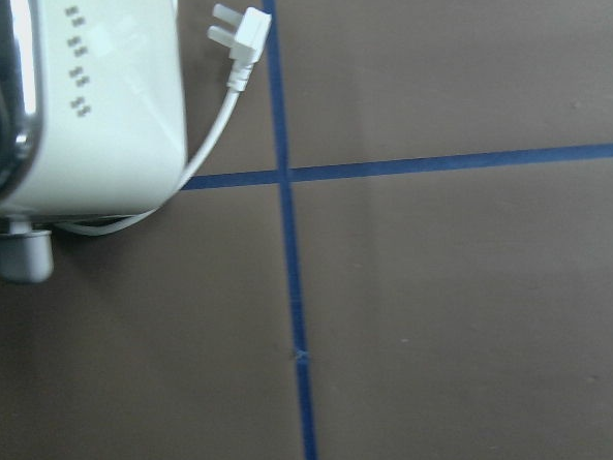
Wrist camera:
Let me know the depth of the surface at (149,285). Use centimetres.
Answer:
The picture puts the surface at (149,285) at a depth of 37.0 centimeters.
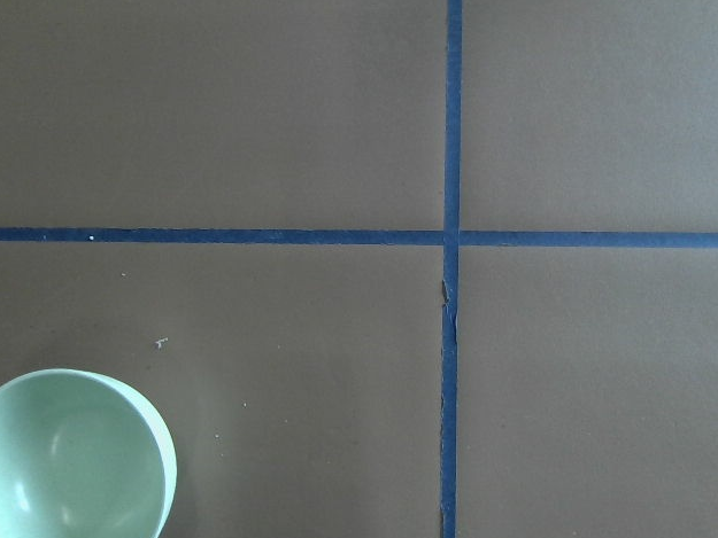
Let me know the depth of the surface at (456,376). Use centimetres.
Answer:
The picture puts the surface at (456,376) at a depth of 35.3 centimeters.
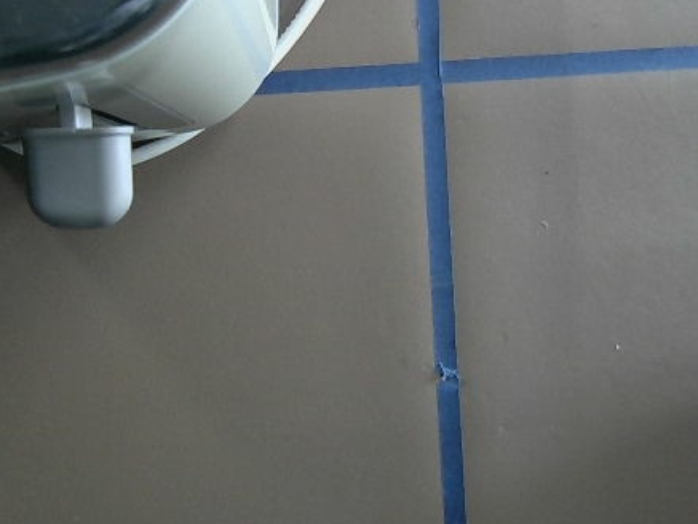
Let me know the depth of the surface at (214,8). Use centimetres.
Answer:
The picture puts the surface at (214,8) at a depth of 17.4 centimeters.
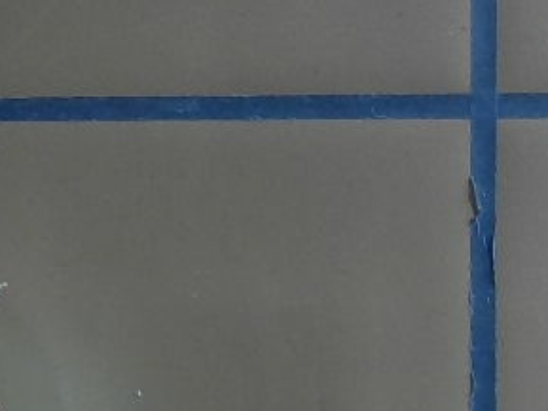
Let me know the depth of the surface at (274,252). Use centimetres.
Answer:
The picture puts the surface at (274,252) at a depth of 35.4 centimeters.
